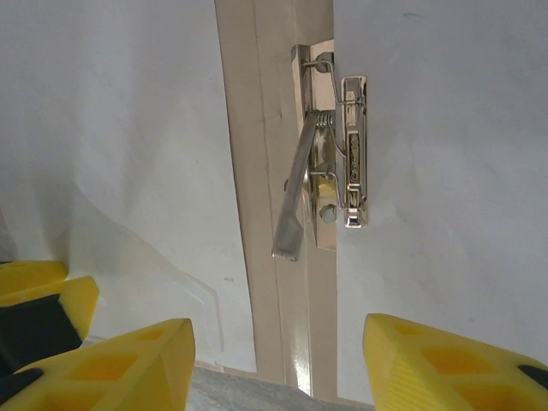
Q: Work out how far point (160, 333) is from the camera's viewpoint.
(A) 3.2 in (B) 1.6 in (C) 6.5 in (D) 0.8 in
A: A
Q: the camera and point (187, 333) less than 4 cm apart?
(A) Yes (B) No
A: B
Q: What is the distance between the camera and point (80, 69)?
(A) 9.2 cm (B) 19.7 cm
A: B
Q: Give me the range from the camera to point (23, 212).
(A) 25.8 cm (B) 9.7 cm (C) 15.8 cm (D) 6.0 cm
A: A
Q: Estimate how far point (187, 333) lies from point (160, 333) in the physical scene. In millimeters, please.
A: 9 mm
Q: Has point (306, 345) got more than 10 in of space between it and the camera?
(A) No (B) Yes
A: A
